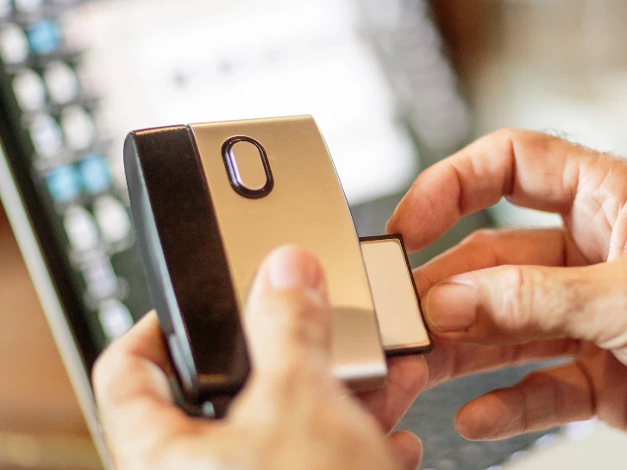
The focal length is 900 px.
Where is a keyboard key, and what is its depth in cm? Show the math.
Position in the image: (112, 219)
Endpoints: (103, 196), (121, 241)
Size in the image = sqrt((121 - 103)**2 + (241 - 196)**2) = 48 px
Actual size ~ 1.7 cm
Depth = focal length * actual size / size in the image = 900 * 1.7 / 48 = 31.9 cm
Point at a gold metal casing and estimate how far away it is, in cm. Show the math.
Position in the image: (297, 222)
Endpoints: (235, 122), (383, 383)
Size in the image = sqrt((383 - 235)**2 + (383 - 122)**2) = 300 px
Actual size ~ 7.7 cm
Depth = focal length * actual size / size in the image = 900 * 7.7 / 300 = 23.1 cm
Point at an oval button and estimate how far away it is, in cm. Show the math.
Position in the image: (247, 167)
Endpoints: (235, 137), (260, 197)
Size in the image = sqrt((260 - 235)**2 + (197 - 137)**2) = 65 px
Actual size ~ 1.7 cm
Depth = focal length * actual size / size in the image = 900 * 1.7 / 65 = 23.5 cm
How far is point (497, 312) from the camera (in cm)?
24.2
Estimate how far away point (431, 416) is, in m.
0.337
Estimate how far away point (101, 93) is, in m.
0.325
